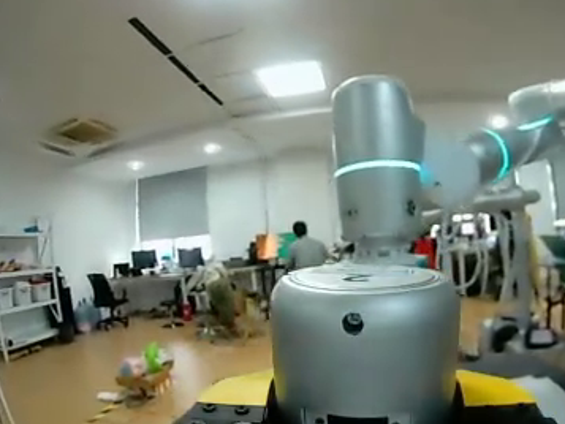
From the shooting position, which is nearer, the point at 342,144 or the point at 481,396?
the point at 481,396

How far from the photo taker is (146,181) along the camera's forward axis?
5565 mm

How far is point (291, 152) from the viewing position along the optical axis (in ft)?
16.724

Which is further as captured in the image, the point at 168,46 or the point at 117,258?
the point at 117,258

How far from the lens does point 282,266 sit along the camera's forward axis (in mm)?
4644

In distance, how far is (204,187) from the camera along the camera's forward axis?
17.601ft

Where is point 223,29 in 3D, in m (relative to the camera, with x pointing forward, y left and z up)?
(2.273, 0.524, 1.370)

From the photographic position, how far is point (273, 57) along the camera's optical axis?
276.0cm

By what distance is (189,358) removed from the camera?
310.3 cm

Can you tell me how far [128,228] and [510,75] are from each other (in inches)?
239.45

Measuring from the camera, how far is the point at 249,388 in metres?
0.091

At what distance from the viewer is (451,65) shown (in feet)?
9.129

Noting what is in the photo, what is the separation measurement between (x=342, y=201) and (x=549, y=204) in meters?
5.048

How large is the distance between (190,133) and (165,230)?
192.2 cm

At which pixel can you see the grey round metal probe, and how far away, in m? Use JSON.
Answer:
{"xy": [364, 377], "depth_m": 0.065}

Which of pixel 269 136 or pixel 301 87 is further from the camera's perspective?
pixel 269 136

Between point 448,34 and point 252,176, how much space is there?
3.577m

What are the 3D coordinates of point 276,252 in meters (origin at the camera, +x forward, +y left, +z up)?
(4.733, 0.096, -0.565)
